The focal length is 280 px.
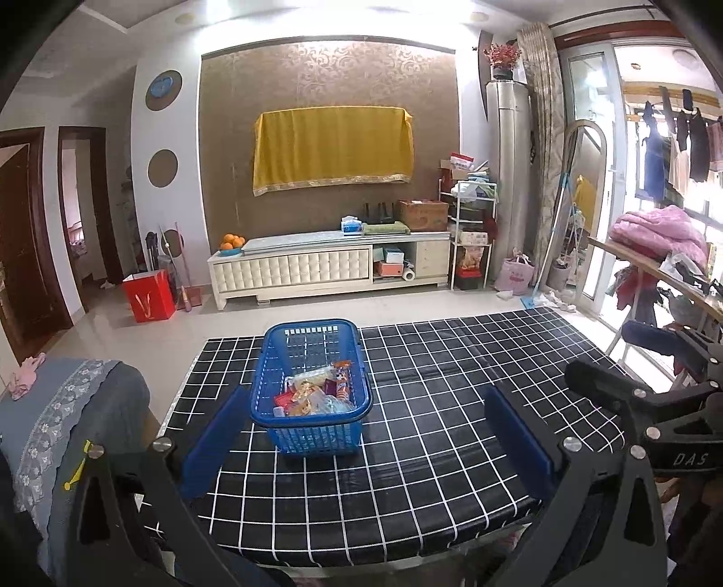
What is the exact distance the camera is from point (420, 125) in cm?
185.0

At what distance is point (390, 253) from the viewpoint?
6.387 feet

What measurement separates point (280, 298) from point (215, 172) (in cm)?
115.3

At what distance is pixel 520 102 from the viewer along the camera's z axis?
148.6 centimetres

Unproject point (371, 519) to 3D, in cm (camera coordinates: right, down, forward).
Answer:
(0.9, 31.3, 31.0)

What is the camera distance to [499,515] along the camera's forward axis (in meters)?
0.287

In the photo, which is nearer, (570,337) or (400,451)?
(400,451)

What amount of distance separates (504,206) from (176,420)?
2.284 meters

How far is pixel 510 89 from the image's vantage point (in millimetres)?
1433

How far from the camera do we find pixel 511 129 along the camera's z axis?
1.590m

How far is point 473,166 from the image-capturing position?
196.2 centimetres

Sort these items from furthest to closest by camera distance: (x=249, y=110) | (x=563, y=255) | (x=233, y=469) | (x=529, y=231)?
(x=563, y=255) → (x=529, y=231) → (x=249, y=110) → (x=233, y=469)

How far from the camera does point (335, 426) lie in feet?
1.200

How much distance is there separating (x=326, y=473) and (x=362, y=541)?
0.439 feet

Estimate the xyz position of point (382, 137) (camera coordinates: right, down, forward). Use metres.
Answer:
(0.127, -1.238, 1.800)

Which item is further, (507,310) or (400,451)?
(507,310)

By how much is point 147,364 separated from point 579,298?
3068 mm

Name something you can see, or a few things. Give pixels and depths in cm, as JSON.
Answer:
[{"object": "red paper bag", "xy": [149, 296], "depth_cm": 160.8}, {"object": "blue plastic basket", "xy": [276, 361], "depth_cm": 54.2}, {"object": "white TV cabinet", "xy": [330, 267], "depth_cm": 189.2}, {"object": "black checked table", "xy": [452, 407], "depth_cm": 51.0}]
